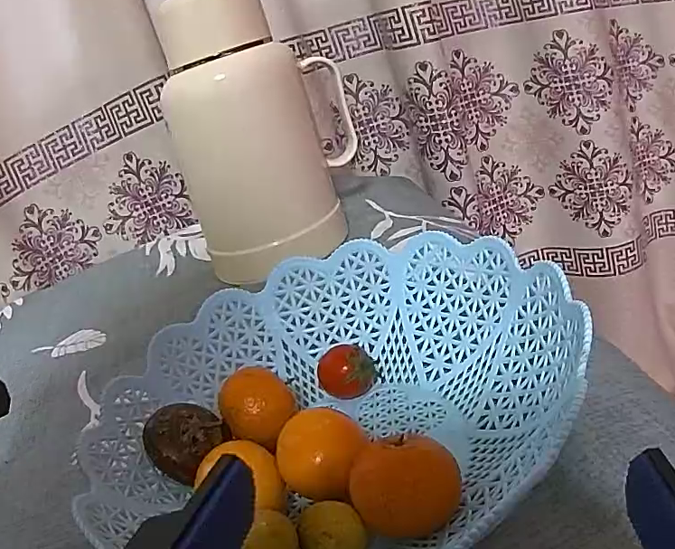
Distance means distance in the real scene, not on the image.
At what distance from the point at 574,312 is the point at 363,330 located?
0.132 m

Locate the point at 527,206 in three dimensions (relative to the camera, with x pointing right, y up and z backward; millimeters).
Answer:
(279, 103, -790)

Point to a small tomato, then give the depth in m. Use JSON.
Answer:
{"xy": [345, 370], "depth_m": 0.266}

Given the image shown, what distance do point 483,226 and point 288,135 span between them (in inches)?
17.30

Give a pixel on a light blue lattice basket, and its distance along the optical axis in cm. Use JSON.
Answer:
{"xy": [491, 291], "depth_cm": 25.3}

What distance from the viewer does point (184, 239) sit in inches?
23.69

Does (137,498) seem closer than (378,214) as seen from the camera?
Yes

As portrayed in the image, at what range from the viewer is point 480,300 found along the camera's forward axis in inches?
10.17

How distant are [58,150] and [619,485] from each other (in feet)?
2.302

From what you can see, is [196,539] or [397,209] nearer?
[196,539]

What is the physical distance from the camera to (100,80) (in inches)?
24.18

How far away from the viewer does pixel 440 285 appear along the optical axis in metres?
0.278

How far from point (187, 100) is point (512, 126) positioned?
19.65 inches

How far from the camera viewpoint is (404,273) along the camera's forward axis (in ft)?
0.958

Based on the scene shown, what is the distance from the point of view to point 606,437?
7.39 inches

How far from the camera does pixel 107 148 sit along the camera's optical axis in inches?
25.53

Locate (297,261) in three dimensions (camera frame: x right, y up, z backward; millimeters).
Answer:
(-22, 7, -311)

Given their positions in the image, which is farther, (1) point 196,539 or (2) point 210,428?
(2) point 210,428

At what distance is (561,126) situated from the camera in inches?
28.19

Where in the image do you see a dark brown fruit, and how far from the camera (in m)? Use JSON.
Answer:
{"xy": [181, 431], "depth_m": 0.231}
